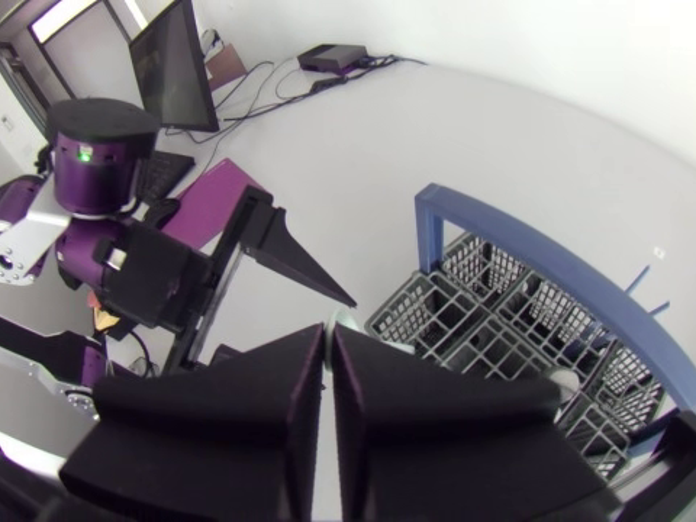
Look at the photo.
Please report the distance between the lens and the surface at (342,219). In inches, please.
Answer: about 19.5 in
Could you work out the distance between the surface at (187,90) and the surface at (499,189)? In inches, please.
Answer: about 30.3 in
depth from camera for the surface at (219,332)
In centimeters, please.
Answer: about 43.3 cm
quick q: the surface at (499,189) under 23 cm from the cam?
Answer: no
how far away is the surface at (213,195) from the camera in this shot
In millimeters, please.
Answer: about 652 mm
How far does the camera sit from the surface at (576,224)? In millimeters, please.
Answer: about 365 mm
